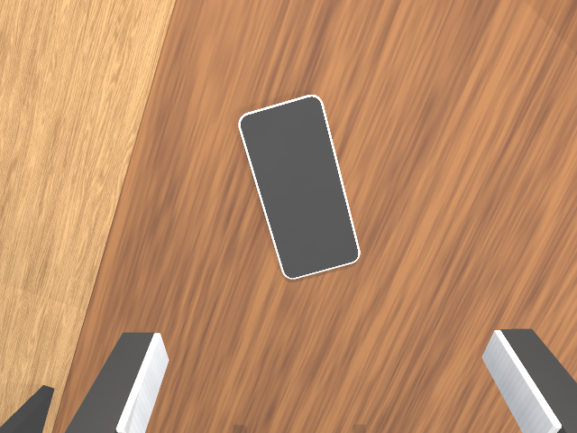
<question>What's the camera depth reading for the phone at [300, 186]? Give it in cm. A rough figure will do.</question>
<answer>31 cm.</answer>
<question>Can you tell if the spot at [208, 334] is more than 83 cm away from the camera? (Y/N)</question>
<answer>N.</answer>
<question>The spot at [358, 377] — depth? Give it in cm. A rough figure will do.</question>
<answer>36 cm.</answer>
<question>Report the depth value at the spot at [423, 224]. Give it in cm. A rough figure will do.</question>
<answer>33 cm.</answer>
